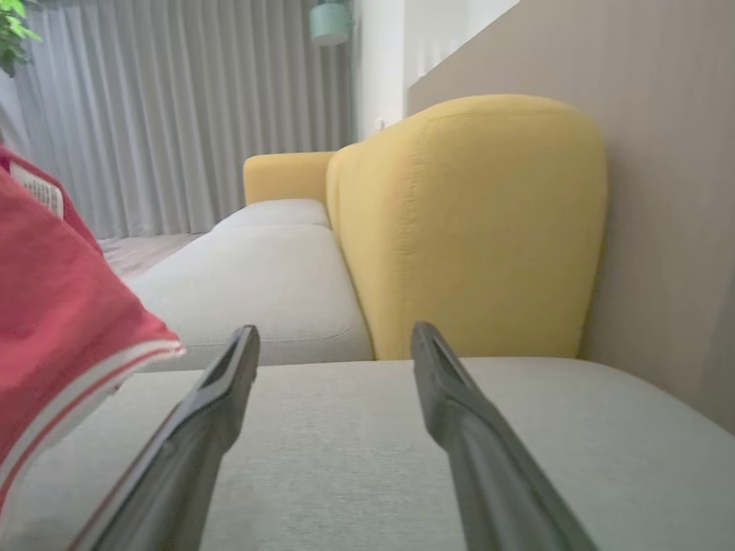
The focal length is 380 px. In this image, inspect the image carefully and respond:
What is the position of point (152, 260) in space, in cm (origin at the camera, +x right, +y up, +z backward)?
(-152.8, 11.1, -255.7)

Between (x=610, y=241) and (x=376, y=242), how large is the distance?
13.13 inches

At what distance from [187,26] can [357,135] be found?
1735 mm

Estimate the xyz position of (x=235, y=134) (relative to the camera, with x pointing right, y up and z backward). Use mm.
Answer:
(-1231, 1315, -3501)

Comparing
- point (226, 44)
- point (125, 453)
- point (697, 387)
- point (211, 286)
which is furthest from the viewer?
point (226, 44)

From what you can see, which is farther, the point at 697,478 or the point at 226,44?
the point at 226,44

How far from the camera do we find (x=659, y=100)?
0.493m

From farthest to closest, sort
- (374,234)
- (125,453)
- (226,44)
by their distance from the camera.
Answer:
(226,44) > (374,234) > (125,453)

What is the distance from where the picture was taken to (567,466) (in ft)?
0.928

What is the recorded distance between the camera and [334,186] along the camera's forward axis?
1798 mm

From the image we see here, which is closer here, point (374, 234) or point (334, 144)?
point (374, 234)

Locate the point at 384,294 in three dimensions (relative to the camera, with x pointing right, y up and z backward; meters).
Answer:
(0.026, -0.030, -0.592)

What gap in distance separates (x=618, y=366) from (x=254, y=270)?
0.693 m

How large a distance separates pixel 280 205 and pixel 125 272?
1.088 metres

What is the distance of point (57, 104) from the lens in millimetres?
3197

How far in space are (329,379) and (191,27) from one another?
3.922m

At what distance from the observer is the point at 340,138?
365.7cm

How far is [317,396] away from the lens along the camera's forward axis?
36.2 cm

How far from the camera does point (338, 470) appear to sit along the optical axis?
264mm

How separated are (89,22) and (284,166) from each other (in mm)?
2286

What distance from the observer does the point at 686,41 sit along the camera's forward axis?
452 millimetres

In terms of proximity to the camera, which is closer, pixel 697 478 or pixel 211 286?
pixel 697 478

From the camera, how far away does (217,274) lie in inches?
31.77
